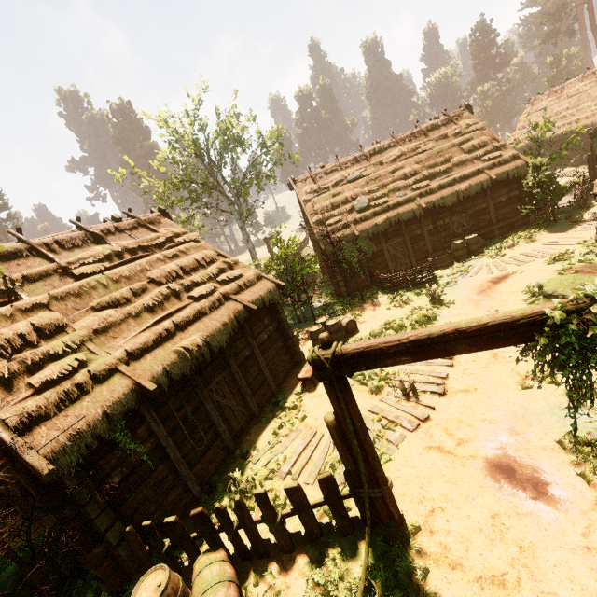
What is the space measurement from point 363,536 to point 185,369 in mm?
5272

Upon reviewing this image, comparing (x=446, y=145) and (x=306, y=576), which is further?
(x=446, y=145)

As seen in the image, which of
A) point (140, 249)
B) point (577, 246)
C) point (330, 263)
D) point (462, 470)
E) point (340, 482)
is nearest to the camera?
point (462, 470)

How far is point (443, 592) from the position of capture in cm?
425

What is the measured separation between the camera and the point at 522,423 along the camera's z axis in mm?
6289

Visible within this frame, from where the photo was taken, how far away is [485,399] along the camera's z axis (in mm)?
7309

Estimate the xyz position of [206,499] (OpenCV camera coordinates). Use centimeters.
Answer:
(-230, 503, 747)

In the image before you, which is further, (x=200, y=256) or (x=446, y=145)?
(x=446, y=145)

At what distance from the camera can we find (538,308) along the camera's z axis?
3262mm

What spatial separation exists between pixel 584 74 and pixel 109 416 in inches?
1846

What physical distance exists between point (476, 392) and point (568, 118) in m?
36.9

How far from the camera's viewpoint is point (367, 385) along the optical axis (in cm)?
924

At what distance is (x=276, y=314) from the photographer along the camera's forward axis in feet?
38.5

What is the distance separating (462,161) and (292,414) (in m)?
17.5

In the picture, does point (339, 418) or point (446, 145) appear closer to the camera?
point (339, 418)

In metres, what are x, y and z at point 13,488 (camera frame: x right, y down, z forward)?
(-7.49, 4.99, 7.84)

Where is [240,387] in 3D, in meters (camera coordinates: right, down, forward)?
(-1.88, 2.87, 9.61)

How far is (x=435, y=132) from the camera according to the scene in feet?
63.4

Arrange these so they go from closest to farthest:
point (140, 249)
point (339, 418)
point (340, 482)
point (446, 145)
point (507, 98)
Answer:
point (339, 418) → point (340, 482) → point (140, 249) → point (446, 145) → point (507, 98)

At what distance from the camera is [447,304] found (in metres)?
12.3

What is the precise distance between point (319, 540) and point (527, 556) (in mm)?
3235

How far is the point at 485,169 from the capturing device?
17000 millimetres

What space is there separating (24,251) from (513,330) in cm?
1154
